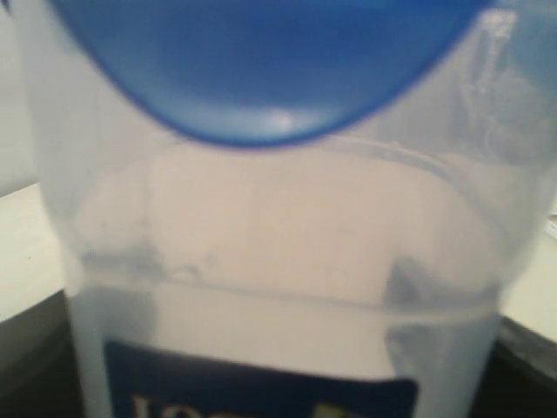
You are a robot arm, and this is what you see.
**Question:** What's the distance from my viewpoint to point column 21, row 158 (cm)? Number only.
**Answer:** 50.4

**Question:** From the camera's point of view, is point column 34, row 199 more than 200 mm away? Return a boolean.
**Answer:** true

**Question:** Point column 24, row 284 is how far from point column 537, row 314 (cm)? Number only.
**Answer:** 38.6

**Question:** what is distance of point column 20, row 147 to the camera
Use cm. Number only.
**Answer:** 50.1

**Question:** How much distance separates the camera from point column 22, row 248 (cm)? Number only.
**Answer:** 39.3

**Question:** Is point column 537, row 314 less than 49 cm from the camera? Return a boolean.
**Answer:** true

